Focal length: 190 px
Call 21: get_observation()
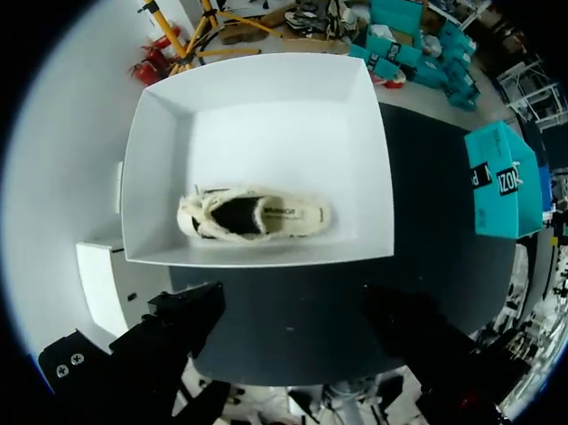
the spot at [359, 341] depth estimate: 333 millimetres
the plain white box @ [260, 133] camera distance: 346 millimetres
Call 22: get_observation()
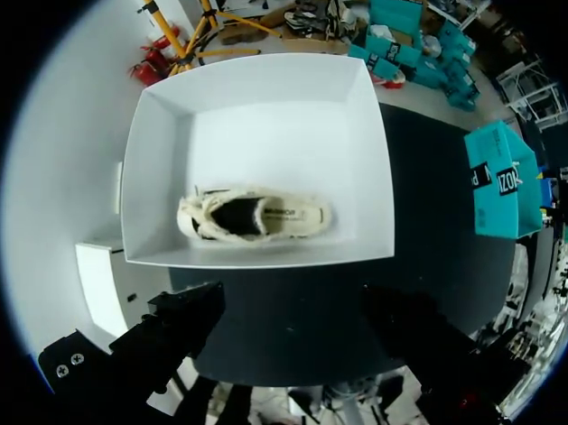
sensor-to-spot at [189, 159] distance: 351 millimetres
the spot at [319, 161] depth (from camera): 341 millimetres
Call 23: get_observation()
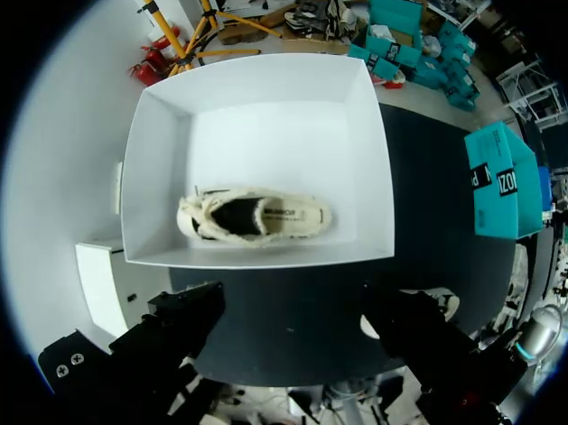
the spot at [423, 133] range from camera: 339 millimetres
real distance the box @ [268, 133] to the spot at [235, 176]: 105 millimetres
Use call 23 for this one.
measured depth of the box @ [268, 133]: 345 millimetres
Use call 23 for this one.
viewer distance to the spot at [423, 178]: 337 millimetres
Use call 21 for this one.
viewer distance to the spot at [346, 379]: 331 millimetres
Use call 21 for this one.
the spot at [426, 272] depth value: 331 millimetres
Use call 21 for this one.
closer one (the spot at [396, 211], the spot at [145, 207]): the spot at [145, 207]
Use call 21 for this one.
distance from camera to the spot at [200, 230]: 290 millimetres
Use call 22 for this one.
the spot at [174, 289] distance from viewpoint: 349 millimetres
